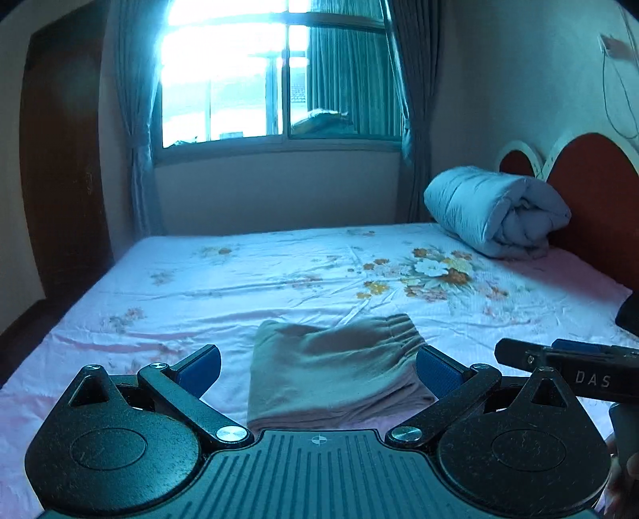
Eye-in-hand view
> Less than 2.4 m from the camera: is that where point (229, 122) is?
Yes
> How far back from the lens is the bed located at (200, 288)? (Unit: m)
0.84 m
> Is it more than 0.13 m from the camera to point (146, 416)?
No
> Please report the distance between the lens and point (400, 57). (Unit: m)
1.43 m
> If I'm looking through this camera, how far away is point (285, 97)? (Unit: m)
1.59 m
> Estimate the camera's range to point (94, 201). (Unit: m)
1.51 m
